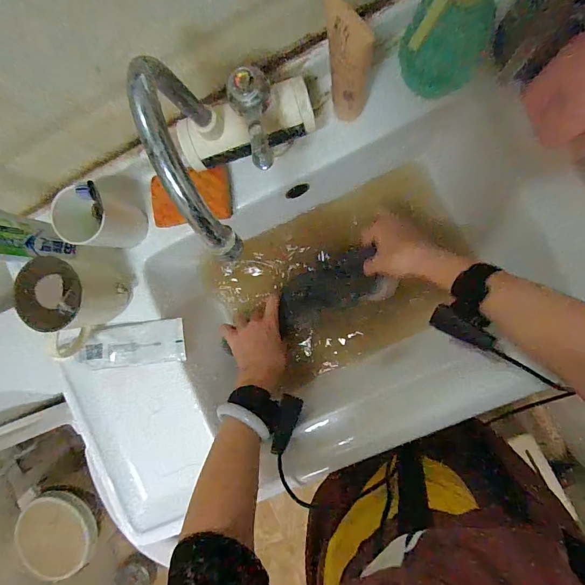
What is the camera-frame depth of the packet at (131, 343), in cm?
49.2
